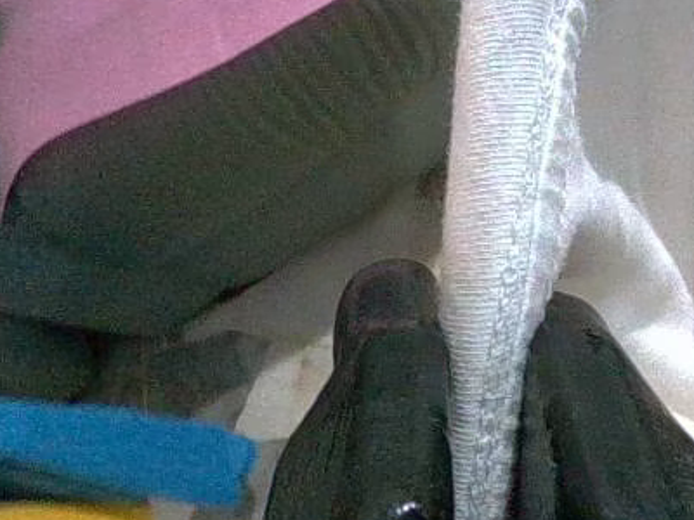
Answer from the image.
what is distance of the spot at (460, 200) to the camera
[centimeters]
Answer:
Around 7.3 centimeters
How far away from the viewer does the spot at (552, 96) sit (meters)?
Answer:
Around 0.071 meters
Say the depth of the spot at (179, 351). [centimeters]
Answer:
Around 106.0 centimeters
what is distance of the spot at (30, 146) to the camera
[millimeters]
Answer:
Around 653 millimeters
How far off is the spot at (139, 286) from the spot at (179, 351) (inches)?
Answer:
Around 8.2 inches
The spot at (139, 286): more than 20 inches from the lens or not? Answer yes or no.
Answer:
Yes
